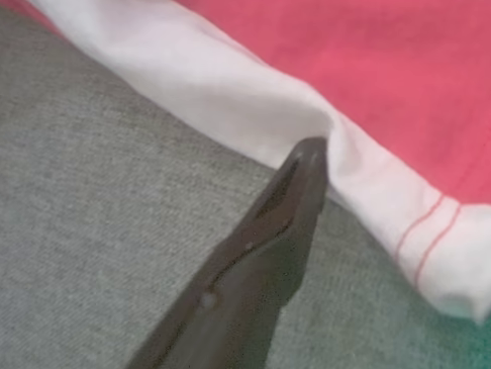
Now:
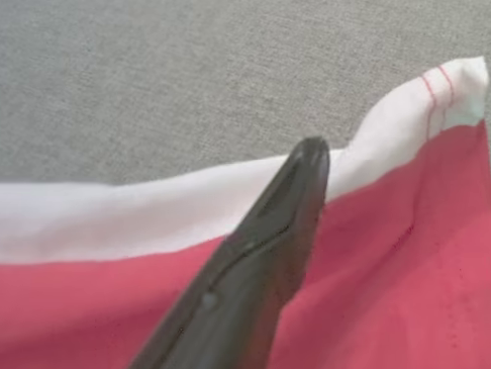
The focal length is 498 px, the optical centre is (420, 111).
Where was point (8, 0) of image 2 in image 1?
out of view
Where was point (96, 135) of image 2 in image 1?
out of view
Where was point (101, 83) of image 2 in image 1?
out of view
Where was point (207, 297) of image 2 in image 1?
on the gripper
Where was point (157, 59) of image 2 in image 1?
out of view
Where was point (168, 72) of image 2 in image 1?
out of view
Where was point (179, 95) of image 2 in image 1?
out of view
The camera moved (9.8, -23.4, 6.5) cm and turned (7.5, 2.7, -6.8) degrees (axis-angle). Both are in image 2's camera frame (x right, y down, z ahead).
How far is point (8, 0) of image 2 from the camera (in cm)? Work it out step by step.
Same point in image 1: out of view, so can't triangulate
Estimated depth ≈ 21.4 cm
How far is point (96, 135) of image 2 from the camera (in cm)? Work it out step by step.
Same point in image 1: out of view, so can't triangulate
Estimated depth ≈ 16.8 cm
